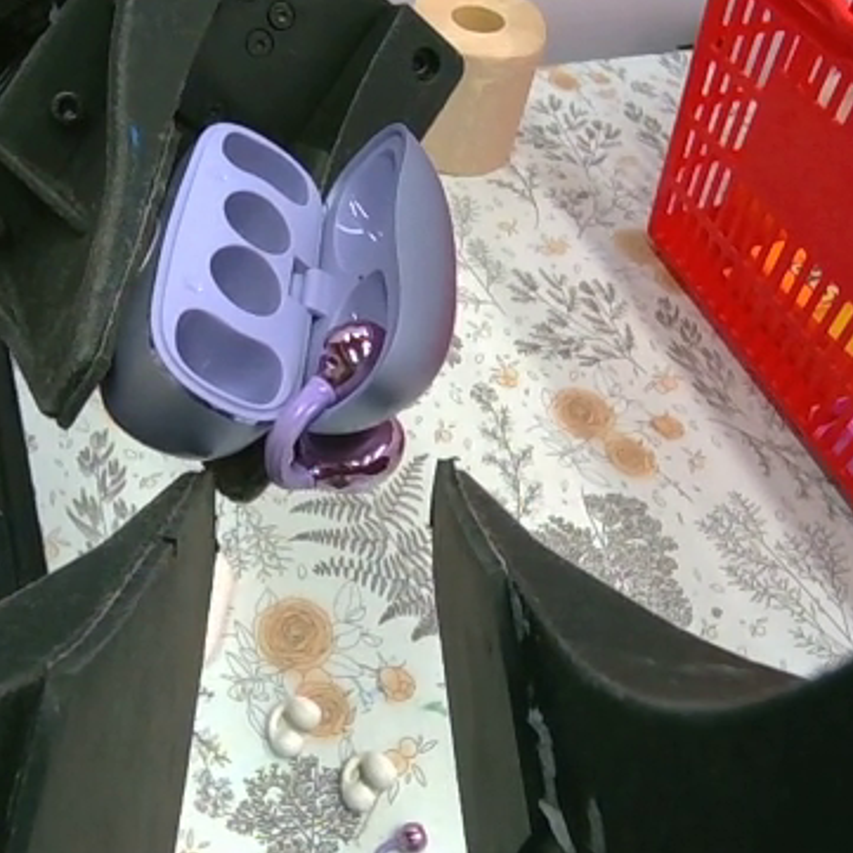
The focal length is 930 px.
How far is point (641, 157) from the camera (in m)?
0.78
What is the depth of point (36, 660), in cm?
7.6
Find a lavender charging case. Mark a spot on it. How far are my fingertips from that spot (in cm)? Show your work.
Where the fingertips would meet: pixel (322, 491), depth ≈ 14.9 cm
Lavender charging case: pixel (261, 265), depth ≈ 15.1 cm
Ahead = object depth − fingertip depth = 15.1 − 14.9 = 0.2 cm
Right of the fingertips ≈ -1.0 cm
Down from the fingertips ≈ -3.6 cm
Total distance = √(ahead² + right² + down²) = √(0.2² + (-1.0)² + (-3.6)²) = 3.7 cm
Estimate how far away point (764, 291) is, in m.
0.59
